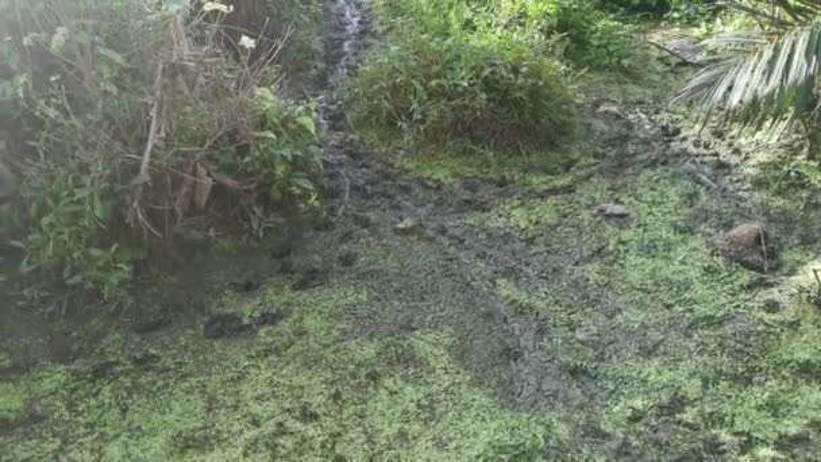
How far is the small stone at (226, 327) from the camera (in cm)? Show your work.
Endpoints: (203, 331), (249, 325)
Real size: about 16.8 cm
Apparent size = sqrt((249 - 203)^2 + (331 - 325)^2) = 46 px
Focal length: about 770 px
Distance from the camera = focal length * real size / apparent size = 770 * 16.8 / 46 = 281.2 cm
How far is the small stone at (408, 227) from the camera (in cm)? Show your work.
Endpoints: (392, 227), (427, 232)
Real size: about 14.8 cm
Apparent size = sqrt((427 - 392)^2 + (232 - 227)^2) = 35 px
Distance from the camera = focal length * real size / apparent size = 770 * 14.8 / 35 = 325.6 cm
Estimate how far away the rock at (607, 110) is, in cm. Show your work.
Endpoints: (596, 109), (622, 115)
Real size: about 14.6 cm
Apparent size = sqrt((622 - 596)^2 + (115 - 109)^2) = 27 px
Distance from the camera = focal length * real size / apparent size = 770 * 14.6 / 27 = 416.4 cm
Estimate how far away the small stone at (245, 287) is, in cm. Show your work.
Endpoints: (231, 288), (261, 284)
Real size: about 11.5 cm
Apparent size = sqrt((261 - 231)^2 + (288 - 284)^2) = 30 px
Distance from the camera = focal length * real size / apparent size = 770 * 11.5 / 30 = 295.2 cm
